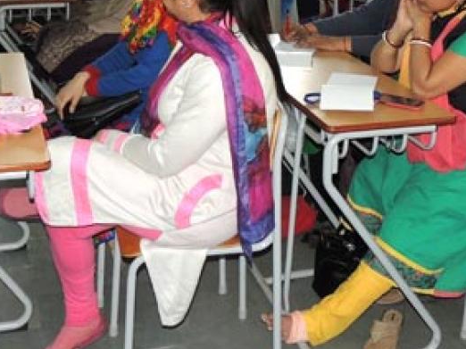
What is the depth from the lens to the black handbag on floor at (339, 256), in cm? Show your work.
Edge pixels: (328, 227), (328, 295)
Real span across the view ≈ 22.1 cm
Span in the image = 295 - 227 = 68 px
Focal length ≈ 870 px
Depth = focal length · real span / span in the image = 870 · 22.1 / 68 = 282.8 cm
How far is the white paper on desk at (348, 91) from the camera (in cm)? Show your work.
Edge pixels: (319, 91), (375, 91)
Real span across the view ≈ 15.2 cm
Span in the image = 375 - 319 = 56 px
Depth = focal length · real span / span in the image = 870 · 15.2 / 56 = 236.1 cm
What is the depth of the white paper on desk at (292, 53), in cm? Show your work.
Edge pixels: (270, 40), (313, 58)
Real span across the view ≈ 15.6 cm
Span in the image = √((313 - 270)² + (58 - 40)²) = 47 px
Depth = focal length · real span / span in the image = 870 · 15.6 / 47 = 288.8 cm
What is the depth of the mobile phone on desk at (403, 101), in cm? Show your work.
Edge pixels: (376, 98), (423, 105)
Real span across the view ≈ 13.3 cm
Span in the image = √((423 - 376)² + (105 - 98)²) = 48 px
Depth = focal length · real span / span in the image = 870 · 13.3 / 48 = 241.1 cm
